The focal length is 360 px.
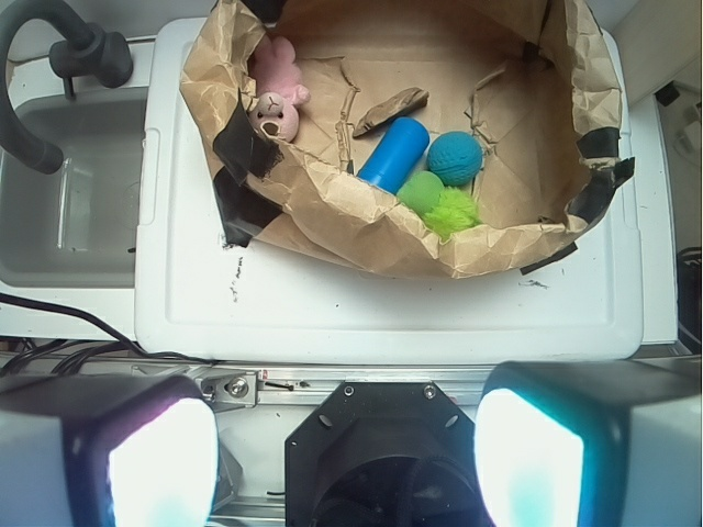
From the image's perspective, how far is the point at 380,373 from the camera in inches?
11.26

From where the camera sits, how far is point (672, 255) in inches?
11.08

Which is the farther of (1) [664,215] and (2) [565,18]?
(1) [664,215]

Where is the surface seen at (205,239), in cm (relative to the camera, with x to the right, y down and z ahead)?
(-10.5, -2.4, 29.6)

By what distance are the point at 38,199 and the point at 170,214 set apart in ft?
0.467

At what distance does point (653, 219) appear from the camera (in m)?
0.285

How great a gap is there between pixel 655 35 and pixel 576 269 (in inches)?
7.49

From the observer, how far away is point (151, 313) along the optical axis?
0.291 metres

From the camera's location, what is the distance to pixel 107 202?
31.3 cm

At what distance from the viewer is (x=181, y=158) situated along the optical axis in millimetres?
301

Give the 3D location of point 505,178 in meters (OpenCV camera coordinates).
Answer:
(0.140, -0.074, 0.291)

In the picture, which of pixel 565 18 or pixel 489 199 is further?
pixel 489 199

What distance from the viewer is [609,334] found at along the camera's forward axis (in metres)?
0.278

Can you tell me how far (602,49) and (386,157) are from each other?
14.5cm

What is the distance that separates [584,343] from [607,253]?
7.6 cm

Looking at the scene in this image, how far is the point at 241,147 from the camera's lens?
0.625 feet

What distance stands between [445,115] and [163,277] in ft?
0.898

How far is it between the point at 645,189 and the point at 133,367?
18.03 inches

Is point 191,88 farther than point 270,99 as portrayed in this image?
No

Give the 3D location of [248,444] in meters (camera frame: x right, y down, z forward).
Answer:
(-0.069, 0.143, 0.289)

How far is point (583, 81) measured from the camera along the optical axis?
0.196 m
